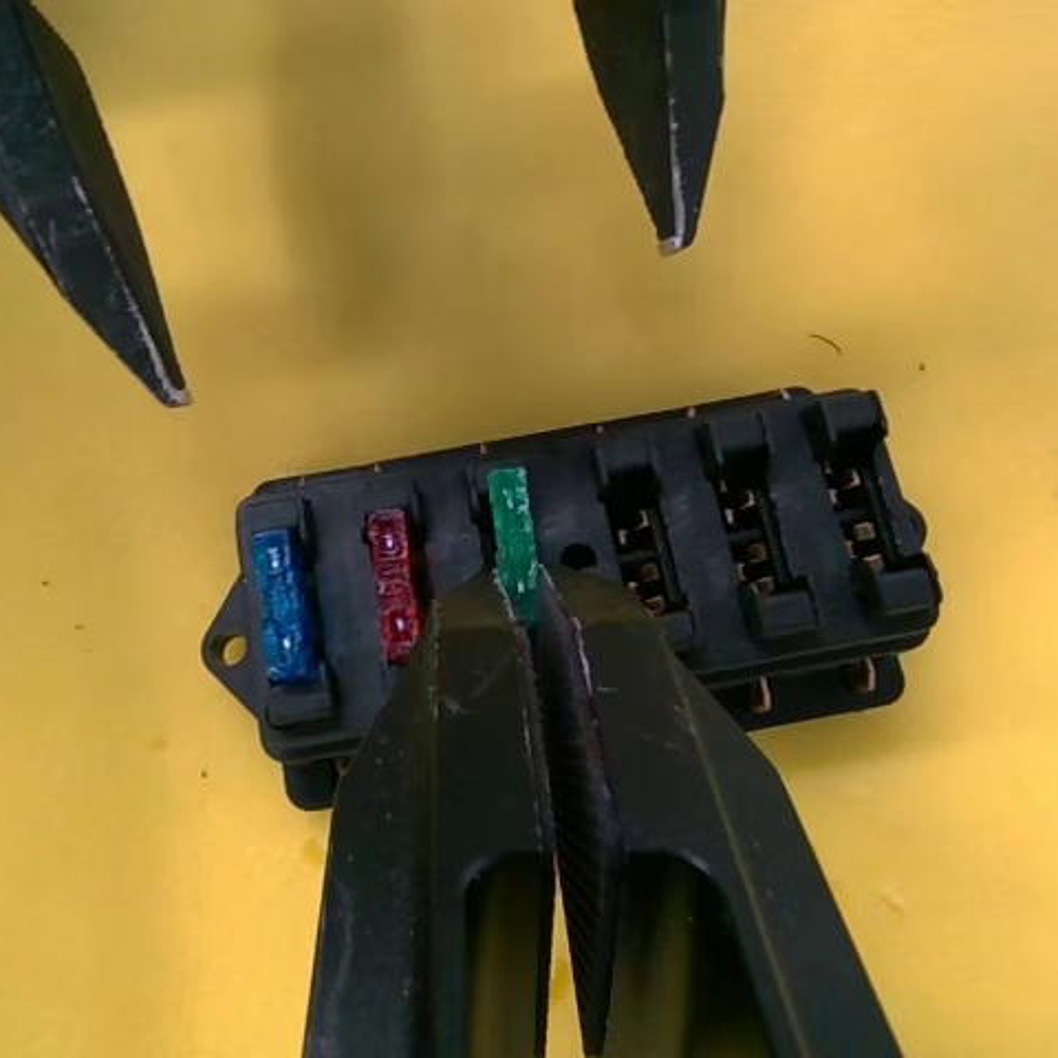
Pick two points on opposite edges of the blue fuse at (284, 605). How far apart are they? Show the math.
Actual size ≈ 2.2 cm
Endpoints: (274, 529), (296, 684)
Size in the image = √((296 − 274)² + (684 − 529)²) = 157 px
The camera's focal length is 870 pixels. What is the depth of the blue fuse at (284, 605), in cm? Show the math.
Depth = focal length × actual size / size in the image = 870 × 2.2 / 157 = 12.2 cm
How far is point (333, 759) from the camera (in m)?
0.126
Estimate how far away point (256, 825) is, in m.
0.139
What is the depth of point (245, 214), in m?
0.168
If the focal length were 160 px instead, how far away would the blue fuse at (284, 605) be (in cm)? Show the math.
Depth = focal length × actual size / size in the image = 160 × 2.2 / 157 = 2.2 cm
